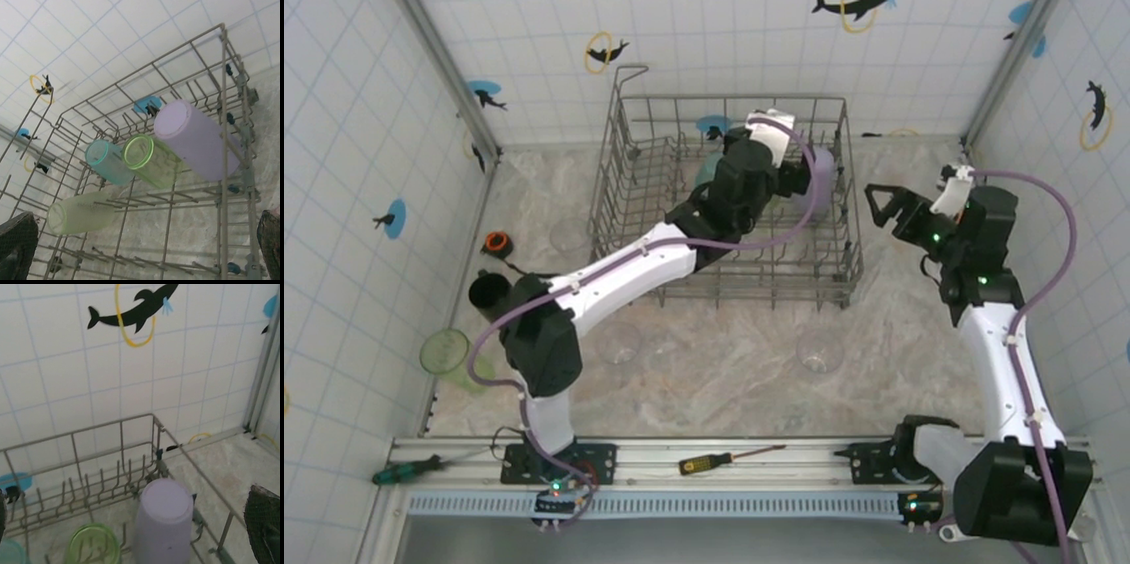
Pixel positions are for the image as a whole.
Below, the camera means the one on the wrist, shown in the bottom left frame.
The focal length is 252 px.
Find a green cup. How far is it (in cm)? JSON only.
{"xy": [93, 548], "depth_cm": 29.9}
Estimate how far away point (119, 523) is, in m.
0.458
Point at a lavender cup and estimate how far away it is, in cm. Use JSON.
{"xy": [165, 522], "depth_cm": 27.4}
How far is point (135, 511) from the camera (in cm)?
47.7
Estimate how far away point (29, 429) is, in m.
0.468
